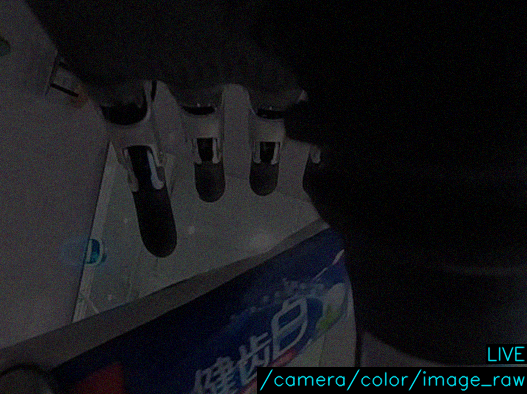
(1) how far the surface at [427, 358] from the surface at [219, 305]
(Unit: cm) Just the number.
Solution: 6.1
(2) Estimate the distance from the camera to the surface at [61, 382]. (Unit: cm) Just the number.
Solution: 8.3
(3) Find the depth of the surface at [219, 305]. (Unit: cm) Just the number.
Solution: 11.0
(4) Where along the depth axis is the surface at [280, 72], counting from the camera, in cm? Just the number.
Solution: 8.3
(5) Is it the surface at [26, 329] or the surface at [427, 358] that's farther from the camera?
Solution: surface at [26, 329]
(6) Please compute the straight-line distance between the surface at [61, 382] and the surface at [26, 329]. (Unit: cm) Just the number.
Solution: 55.7
